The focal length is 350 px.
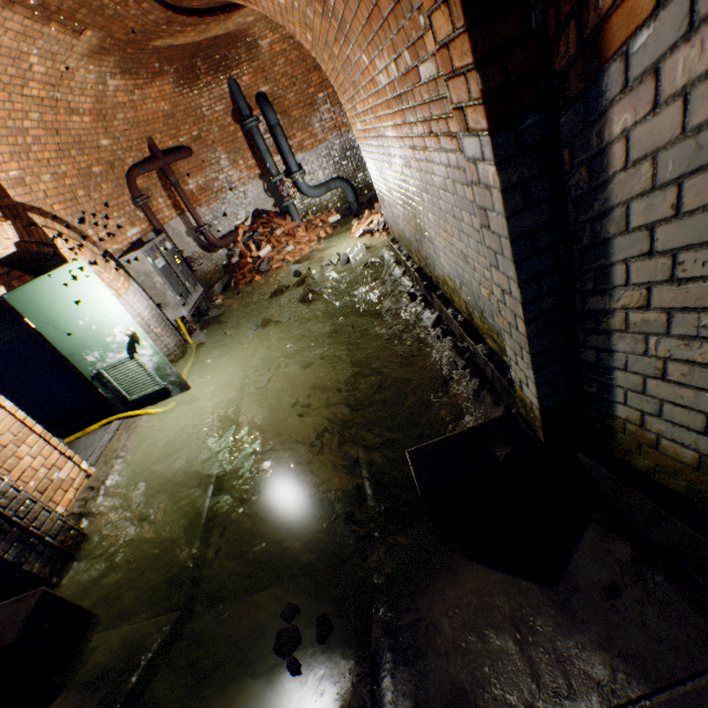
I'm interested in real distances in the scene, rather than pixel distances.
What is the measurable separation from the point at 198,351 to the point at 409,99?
5351mm

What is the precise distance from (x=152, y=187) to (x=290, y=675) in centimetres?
861

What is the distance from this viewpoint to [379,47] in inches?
94.1

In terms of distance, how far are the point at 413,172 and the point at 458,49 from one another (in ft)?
7.10

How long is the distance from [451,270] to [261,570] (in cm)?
309

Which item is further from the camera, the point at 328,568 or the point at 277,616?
the point at 328,568

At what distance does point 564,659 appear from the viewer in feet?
4.35

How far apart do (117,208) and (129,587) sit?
6.33m

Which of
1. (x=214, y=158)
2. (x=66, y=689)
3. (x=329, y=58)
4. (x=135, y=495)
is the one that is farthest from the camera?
(x=214, y=158)

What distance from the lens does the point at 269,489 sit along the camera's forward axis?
367 centimetres

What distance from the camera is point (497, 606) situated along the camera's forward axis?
170 centimetres

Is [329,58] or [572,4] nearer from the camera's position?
[572,4]

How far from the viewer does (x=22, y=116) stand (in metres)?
4.44

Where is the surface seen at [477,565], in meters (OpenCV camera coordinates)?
(0.69, 1.19, 1.98)

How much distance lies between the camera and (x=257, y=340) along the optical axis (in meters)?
6.10

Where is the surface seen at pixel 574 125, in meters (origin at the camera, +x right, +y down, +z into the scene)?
(0.66, -0.68, 1.06)

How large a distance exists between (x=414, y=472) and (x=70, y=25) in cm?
653

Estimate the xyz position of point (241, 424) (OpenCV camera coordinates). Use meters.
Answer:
(-1.52, 0.95, 4.80)

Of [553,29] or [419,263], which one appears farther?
[419,263]

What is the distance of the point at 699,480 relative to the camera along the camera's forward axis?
3.89 feet

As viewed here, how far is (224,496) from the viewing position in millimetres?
3852

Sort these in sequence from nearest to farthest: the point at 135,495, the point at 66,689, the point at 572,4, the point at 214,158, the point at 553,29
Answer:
the point at 572,4 < the point at 553,29 < the point at 66,689 < the point at 135,495 < the point at 214,158

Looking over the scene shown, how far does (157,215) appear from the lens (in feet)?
24.8
